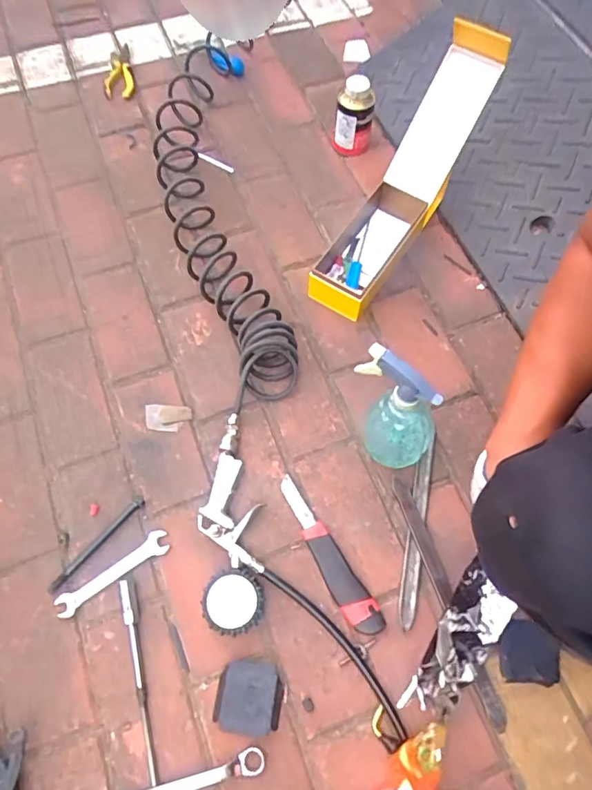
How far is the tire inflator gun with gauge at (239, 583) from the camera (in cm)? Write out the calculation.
Edges: (232, 413), (239, 634)
Physical size across the line of sight: about 27.3 cm
Apparent size = sqrt((239 - 232)^2 + (634 - 413)^2) = 221 px
Focal length: about 520 px
Depth = focal length * physical size / apparent size = 520 * 27.3 / 221 = 64.2 cm
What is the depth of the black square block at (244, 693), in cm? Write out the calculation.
Edges: (248, 658), (248, 737)
Physical size across the line of sight: about 8.6 cm
Apparent size = 737 - 658 = 79 px
Depth = focal length * physical size / apparent size = 520 * 8.6 / 79 = 56.6 cm
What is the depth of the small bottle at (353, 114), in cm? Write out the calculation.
Edges: (359, 73), (350, 156)
Physical size across the line of sight: about 13.7 cm
Apparent size = sqrt((359 - 350)^2 + (156 - 73)^2) = 83 px
Depth = focal length * physical size / apparent size = 520 * 13.7 / 83 = 85.8 cm
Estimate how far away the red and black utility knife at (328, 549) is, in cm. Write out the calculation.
Edges: (280, 483), (381, 632)
Physical size across the line of sight: about 22.1 cm
Apparent size = sqrt((381 - 280)^2 + (632 - 483)^2) = 180 px
Depth = focal length * physical size / apparent size = 520 * 22.1 / 180 = 63.8 cm
